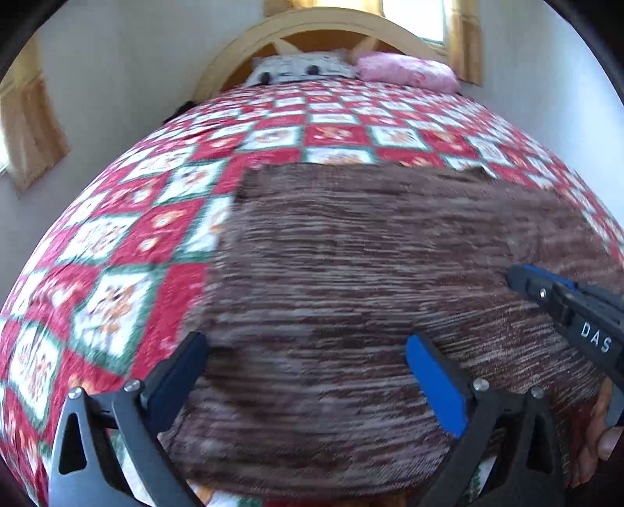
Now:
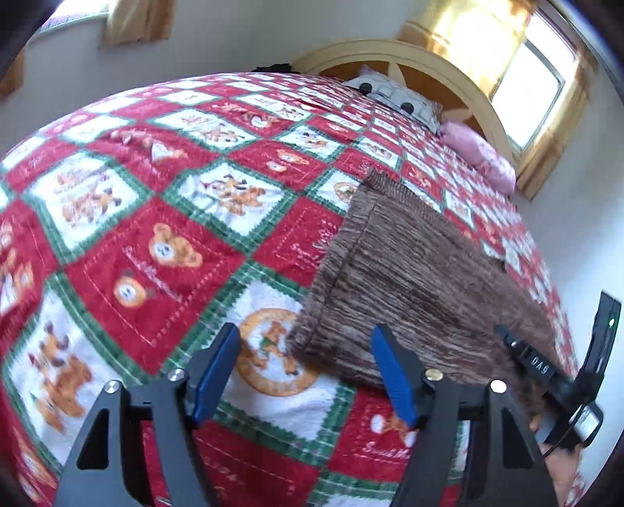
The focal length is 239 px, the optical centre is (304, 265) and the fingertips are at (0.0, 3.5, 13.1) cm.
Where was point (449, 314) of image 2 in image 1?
[403, 328]
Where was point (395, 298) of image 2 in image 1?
[286, 359]
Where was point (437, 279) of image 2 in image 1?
[368, 273]
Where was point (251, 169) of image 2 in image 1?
[126, 264]
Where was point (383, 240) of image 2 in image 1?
[253, 273]
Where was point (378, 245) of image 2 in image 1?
[245, 290]
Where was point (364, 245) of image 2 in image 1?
[220, 305]
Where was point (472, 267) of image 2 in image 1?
[431, 210]
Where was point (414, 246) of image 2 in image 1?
[316, 245]
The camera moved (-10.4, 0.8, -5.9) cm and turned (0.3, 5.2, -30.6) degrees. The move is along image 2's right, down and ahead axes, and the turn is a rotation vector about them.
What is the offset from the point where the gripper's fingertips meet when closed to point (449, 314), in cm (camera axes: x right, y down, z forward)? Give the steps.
Match in image 1: (403, 328)
Lens distortion: too large to triangulate
Depth by eye ≈ 17.2 cm
Right of the camera ≈ 12.2 cm
Down from the camera ≈ 4.1 cm
Offset = (right, down, depth) - fingertips = (12.2, 4.1, 17.2) - (0.0, 3.5, 13.1) = (12.2, 0.6, 4.1) cm
Between the fingers? no
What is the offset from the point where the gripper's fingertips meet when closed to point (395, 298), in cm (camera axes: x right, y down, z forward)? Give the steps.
Match in image 1: (286, 359)
Lens distortion: small
Corrected for the turn = (286, 359) rotated by (-0.3, -5.2, 30.6) degrees = (218, 334)
Shift in x = 218 - 395 = -177 px
Pixels from centre = 218 - 304 = -86 px
Depth = (focal length · move right - pixels from centre · move ahead) / shift = (239 · (-10.4) - (-86) · (-5.9)) / (-177) = (-2485.6 - 507.4) / (-177) = -2993 / (-177) = 16.9 cm
Right of the camera ≈ 6.8 cm
Down from the camera ≈ 2.4 cm
Offset = (right, down, depth) - fingertips = (6.8, 2.4, 16.9) - (0.0, 3.5, 13.1) = (6.8, -1.1, 3.8) cm
Between the fingers? no
